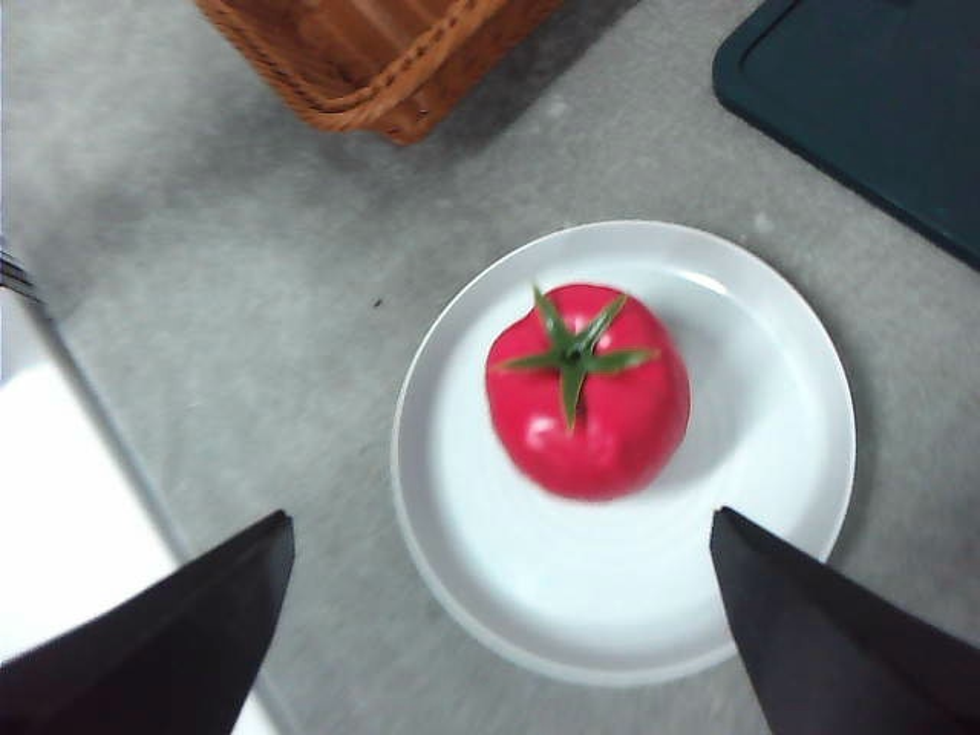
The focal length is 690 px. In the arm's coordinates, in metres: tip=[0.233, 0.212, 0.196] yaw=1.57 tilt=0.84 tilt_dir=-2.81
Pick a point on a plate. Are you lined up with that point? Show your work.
Plate: at (766, 506)
Spot straight below the gripper: (650, 604)
Error right in the image ≈ 0.047 m
Error up in the image ≈ 0.035 m
Image right, in the arm's axes = (cos(yaw), sin(yaw)) = (cos(1.57), sin(1.57)) = (0.001, 1.000)
Image up, in the arm's axes = (-sin(yaw), cos(yaw)) = (-1.000, 0.001)
Move = error right * image right + error up * image up = 0.047 * (0.001, 1.000) + 0.035 * (-1.000, 0.001) = (-0.035, 0.047) m
Goal = tip + move = (0.233, 0.212) + (-0.035, 0.047) = (0.198, 0.259) m
Distance to move = sqrt((-0.035)^2 + 0.047^2) = 0.059 m
Lined up (within 0.02 m)? 0.059 >= 0.02, so no
